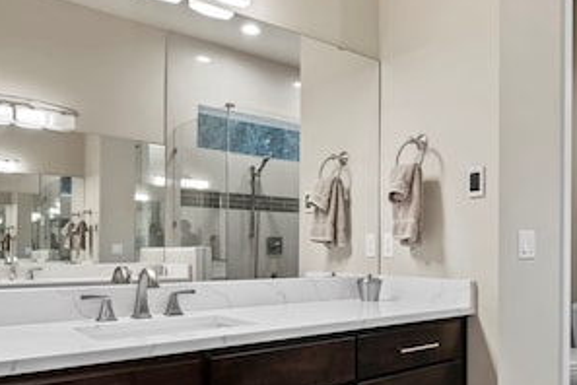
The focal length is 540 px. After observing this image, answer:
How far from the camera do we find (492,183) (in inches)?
75.8

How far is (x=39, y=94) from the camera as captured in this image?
6.25 ft

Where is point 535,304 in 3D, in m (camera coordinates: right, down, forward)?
(1.00, 0.45, 2.01)

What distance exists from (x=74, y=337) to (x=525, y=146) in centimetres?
165

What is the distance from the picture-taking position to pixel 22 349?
1.31 m

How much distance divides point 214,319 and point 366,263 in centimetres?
84

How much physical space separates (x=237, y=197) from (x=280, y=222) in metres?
0.21

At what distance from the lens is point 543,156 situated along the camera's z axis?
207 centimetres

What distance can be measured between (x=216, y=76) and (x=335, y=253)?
0.89m

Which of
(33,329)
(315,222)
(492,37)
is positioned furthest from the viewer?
(315,222)

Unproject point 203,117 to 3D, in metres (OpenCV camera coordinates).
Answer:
(-0.30, -0.28, 2.20)

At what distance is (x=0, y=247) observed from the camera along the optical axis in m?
1.78

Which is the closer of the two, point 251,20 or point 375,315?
point 375,315

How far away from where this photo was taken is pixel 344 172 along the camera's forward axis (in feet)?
8.22

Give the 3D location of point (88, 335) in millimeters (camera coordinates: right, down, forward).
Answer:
(-541, 409, 1633)

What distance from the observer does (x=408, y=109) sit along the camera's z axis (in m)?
2.34

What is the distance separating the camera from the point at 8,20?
1881mm

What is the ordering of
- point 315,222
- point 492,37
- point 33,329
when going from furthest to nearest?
point 315,222 → point 492,37 → point 33,329

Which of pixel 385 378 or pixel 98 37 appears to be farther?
pixel 98 37

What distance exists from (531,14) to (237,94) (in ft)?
4.00

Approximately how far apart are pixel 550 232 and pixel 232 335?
140 cm

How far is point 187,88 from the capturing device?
2.18 metres

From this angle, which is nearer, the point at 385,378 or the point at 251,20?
the point at 385,378
